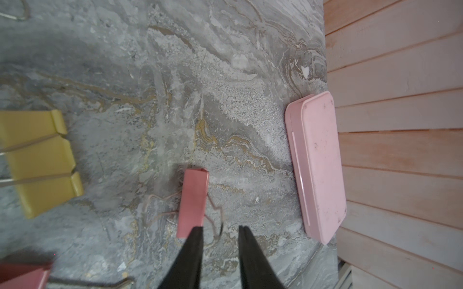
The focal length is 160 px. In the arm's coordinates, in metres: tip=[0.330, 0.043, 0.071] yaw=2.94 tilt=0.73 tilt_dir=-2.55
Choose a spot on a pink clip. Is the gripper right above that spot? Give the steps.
Pink clip: at (193, 200)
Going straight down, the gripper lands at: (192, 207)
Gap right in the image ≈ 0.001 m
Gap up in the image ≈ 0.005 m
Image right, in the arm's axes = (cos(yaw), sin(yaw)) = (cos(2.94), sin(2.94)) = (-0.980, 0.200)
Image up, in the arm's axes = (-sin(yaw), cos(yaw)) = (-0.200, -0.980)
Move = gap right × image right + gap up × image up = 0.001 × (-0.980, 0.200) + 0.005 × (-0.200, -0.980) = (-0.002, -0.005) m
Goal = tip + move = (0.330, 0.043) + (-0.002, -0.005) = (0.328, 0.038) m
Distance to move = √((-0.002)² + (-0.005)²) = 0.005 m
Lined up (within 0.02 m)? 0.005 < 0.02, so yes
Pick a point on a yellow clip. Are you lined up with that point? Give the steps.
Yellow clip: at (37, 160)
Going straight down, the gripper lands at: (192, 207)
Gap right in the image ≈ -0.091 m
Gap up in the image ≈ 0.040 m
Image right, in the arm's axes = (cos(yaw), sin(yaw)) = (cos(2.94), sin(2.94)) = (-0.980, 0.200)
Image up, in the arm's axes = (-sin(yaw), cos(yaw)) = (-0.200, -0.980)
Move = gap right × image right + gap up × image up = -0.091 × (-0.980, 0.200) + 0.040 × (-0.200, -0.980) = (0.081, -0.057) m
Goal = tip + move = (0.330, 0.043) + (0.081, -0.057) = (0.411, -0.014) m
Distance to move = √(0.081² + (-0.057)²) = 0.099 m
Lined up (within 0.02 m)? 0.099 ≥ 0.02, so no
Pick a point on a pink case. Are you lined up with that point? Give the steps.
Pink case: at (316, 165)
Going straight down, the gripper lands at: (192, 207)
Gap right in the image ≈ 0.174 m
Gap up in the image ≈ 0.026 m
Image right, in the arm's axes = (cos(yaw), sin(yaw)) = (cos(2.94), sin(2.94)) = (-0.980, 0.200)
Image up, in the arm's axes = (-sin(yaw), cos(yaw)) = (-0.200, -0.980)
Move = gap right × image right + gap up × image up = 0.174 × (-0.980, 0.200) + 0.026 × (-0.200, -0.980) = (-0.176, 0.009) m
Goal = tip + move = (0.330, 0.043) + (-0.176, 0.009) = (0.154, 0.052) m
Distance to move = √((-0.176)² + 0.009²) = 0.176 m
Lined up (within 0.02 m)? 0.176 ≥ 0.02, so no
